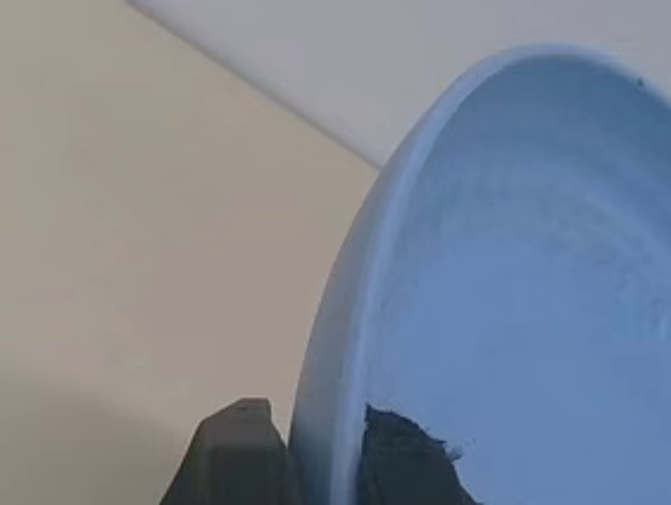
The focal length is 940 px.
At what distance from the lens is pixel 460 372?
0.141 m

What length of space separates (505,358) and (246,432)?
3.11 inches

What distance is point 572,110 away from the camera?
17.0 cm

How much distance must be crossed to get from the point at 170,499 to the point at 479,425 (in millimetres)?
77

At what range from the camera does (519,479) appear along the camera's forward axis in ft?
0.495

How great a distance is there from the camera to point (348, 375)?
84 mm

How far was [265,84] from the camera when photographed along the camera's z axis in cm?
49.8

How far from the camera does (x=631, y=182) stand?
0.188 metres

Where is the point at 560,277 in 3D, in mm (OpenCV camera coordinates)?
(39, 5, 171)

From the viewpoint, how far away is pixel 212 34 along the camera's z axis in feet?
1.557

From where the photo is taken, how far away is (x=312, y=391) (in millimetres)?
89

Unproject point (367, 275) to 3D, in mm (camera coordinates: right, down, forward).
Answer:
(3, 2, 96)

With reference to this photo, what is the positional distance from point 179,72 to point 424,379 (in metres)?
0.353

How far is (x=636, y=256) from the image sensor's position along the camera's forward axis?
19.1 centimetres

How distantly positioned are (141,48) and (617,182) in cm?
31.3

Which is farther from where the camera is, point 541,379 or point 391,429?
point 541,379

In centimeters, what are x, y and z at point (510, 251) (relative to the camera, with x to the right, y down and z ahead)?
(2.8, 0.0, 16.0)

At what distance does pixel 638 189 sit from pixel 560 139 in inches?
1.14

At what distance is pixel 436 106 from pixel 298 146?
36.0cm
